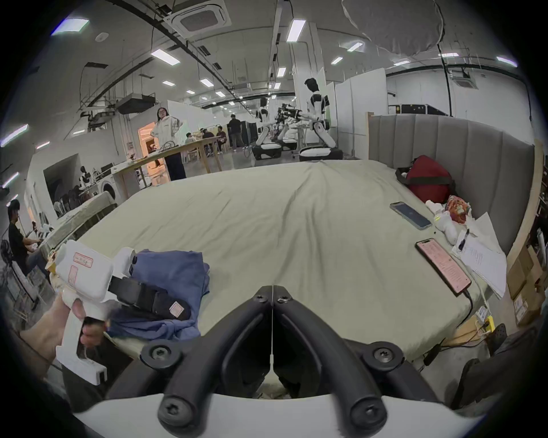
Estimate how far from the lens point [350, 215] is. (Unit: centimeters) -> Estimated at 42.5 centimeters.
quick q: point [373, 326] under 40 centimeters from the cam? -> yep
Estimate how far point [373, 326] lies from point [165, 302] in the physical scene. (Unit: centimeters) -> Approximately 30.8 centimeters.
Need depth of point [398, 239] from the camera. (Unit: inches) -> 12.2 inches or so.
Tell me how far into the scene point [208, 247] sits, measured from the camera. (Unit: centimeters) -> Somewhere near 36.5 centimeters.
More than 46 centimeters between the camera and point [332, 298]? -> nope
